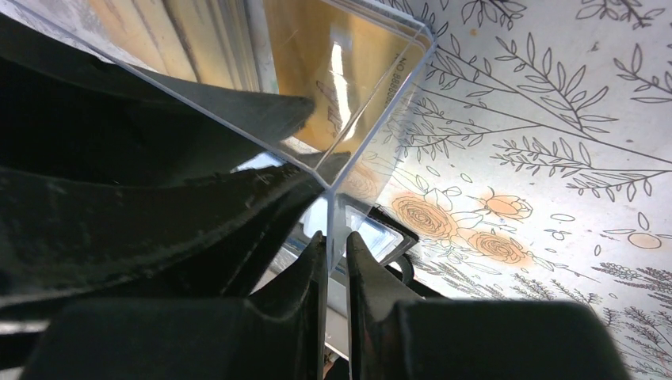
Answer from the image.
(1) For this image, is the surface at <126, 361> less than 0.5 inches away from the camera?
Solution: No.
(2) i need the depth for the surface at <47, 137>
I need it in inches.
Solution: About 3.4 inches.
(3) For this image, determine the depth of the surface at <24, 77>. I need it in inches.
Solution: About 2.8 inches.
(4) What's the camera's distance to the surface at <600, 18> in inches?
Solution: About 3.1 inches.
